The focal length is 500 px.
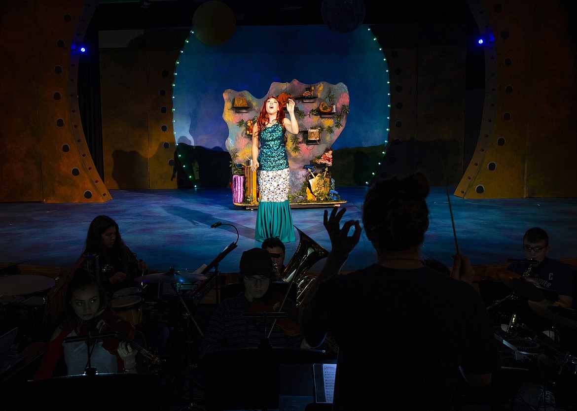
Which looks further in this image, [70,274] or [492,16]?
[492,16]

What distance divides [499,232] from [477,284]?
2.37 m

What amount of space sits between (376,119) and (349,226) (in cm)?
1119

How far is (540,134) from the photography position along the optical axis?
34.0ft

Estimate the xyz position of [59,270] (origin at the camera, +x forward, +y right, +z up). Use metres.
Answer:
(5.18, -2.38, -0.67)

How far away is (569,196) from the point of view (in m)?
10.7

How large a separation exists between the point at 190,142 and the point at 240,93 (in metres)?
2.10

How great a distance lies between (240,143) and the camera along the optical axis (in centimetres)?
1072

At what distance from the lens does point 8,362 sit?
9.02 ft

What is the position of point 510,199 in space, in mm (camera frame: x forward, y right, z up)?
(10383, 4621, 118)

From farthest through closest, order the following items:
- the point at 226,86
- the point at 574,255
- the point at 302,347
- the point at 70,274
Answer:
the point at 226,86 > the point at 574,255 > the point at 70,274 > the point at 302,347

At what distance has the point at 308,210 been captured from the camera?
32.0 feet

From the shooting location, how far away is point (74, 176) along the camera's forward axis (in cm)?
1023

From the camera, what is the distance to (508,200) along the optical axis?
10.3 m

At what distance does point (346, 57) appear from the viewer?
11.8 m

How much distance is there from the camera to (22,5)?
9875mm

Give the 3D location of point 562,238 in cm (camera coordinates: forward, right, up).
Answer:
(657, 362, -43)

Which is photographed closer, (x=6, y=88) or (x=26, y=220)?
(x=26, y=220)

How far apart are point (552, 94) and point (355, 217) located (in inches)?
210

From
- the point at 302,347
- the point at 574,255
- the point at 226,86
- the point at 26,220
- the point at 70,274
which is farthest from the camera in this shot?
the point at 226,86

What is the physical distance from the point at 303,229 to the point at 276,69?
5624 millimetres

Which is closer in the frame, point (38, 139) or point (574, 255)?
point (574, 255)

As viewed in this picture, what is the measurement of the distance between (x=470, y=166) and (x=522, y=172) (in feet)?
3.69
